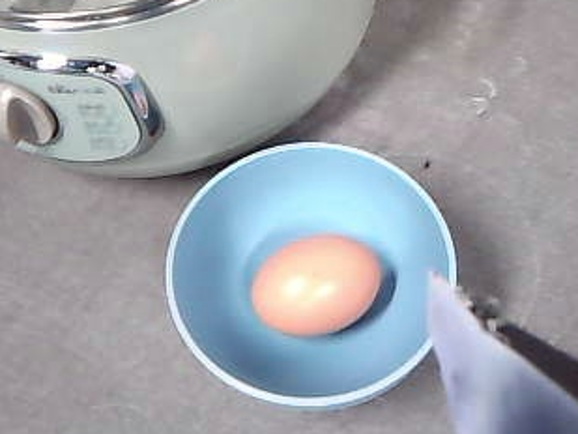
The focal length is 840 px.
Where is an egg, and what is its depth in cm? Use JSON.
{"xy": [313, 285], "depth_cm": 36.5}
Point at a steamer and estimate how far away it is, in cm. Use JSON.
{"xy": [216, 60], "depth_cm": 36.5}
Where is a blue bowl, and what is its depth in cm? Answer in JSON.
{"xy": [216, 341], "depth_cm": 36.3}
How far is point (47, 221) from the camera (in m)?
0.455
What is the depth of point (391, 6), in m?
0.493
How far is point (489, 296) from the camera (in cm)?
38.8
